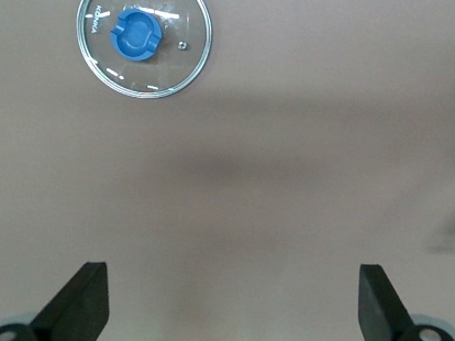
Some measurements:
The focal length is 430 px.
Question: Tell me if the lid is further right than the fingers.
[1] No
[2] Yes
Answer: [1] No

Question: Forward gap along the approach axis between gripper tips and the lid?
[1] 8.5 inches
[2] 15.7 inches
Answer: [2] 15.7 inches

